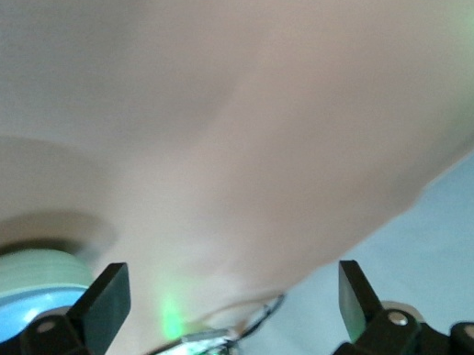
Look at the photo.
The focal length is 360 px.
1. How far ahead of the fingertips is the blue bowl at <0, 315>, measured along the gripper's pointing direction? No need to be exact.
Estimated 13 cm.
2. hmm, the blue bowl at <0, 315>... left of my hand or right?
Left.
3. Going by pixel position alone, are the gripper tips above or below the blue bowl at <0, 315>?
In the photo, the gripper tips are above the blue bowl at <0, 315>.
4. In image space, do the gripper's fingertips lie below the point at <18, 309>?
No.
